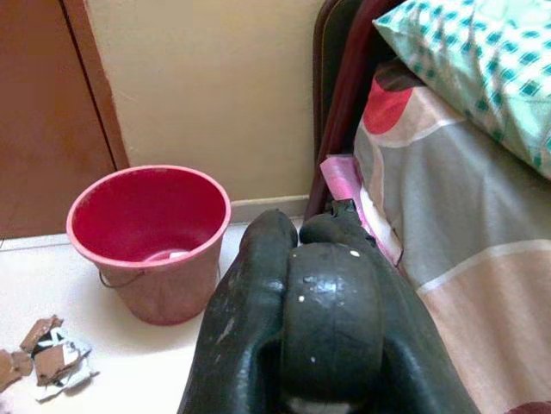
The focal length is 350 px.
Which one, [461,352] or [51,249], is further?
[51,249]

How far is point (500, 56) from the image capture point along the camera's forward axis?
0.395 metres

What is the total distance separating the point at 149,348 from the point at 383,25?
0.782 meters

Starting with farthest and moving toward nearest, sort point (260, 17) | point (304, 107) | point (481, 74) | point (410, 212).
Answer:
point (304, 107) > point (260, 17) > point (410, 212) > point (481, 74)

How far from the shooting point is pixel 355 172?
71.6 cm

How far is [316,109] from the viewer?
0.800m

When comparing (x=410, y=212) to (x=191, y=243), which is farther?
(x=191, y=243)

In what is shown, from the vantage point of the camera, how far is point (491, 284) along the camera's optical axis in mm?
411

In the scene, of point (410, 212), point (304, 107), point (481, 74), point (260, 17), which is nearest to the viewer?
point (481, 74)

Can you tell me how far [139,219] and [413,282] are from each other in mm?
624

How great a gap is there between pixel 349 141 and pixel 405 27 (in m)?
0.266

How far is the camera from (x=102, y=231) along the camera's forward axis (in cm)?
76.2

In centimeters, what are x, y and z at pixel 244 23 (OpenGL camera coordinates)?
(-6.4, 34.2, -67.6)

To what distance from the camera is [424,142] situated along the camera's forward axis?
50.7 centimetres

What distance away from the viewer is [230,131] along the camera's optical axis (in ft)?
2.747

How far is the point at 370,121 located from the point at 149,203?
1.733ft

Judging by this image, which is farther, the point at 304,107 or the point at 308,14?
the point at 304,107

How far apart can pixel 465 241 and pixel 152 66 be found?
0.640m

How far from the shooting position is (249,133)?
0.849 m

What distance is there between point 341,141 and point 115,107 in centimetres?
48.9

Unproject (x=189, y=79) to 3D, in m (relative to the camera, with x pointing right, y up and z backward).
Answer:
(-0.185, 0.255, -0.736)

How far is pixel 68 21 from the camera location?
0.622 metres

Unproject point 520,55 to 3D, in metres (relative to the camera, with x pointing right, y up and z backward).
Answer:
(0.259, 0.156, -0.377)
